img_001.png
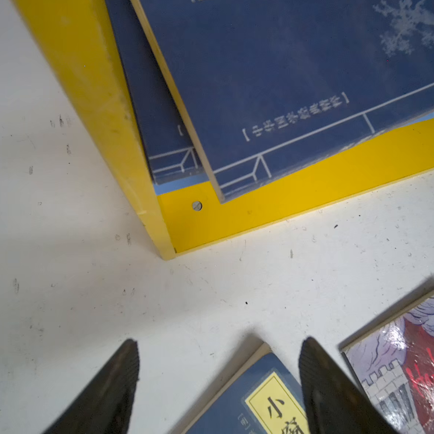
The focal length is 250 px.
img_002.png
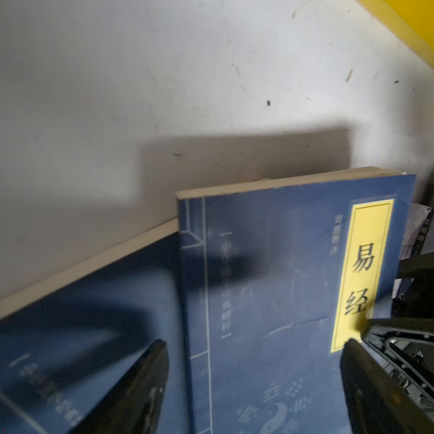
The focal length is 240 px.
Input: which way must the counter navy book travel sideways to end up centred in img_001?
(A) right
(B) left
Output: B
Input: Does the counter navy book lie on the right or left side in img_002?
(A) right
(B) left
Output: A
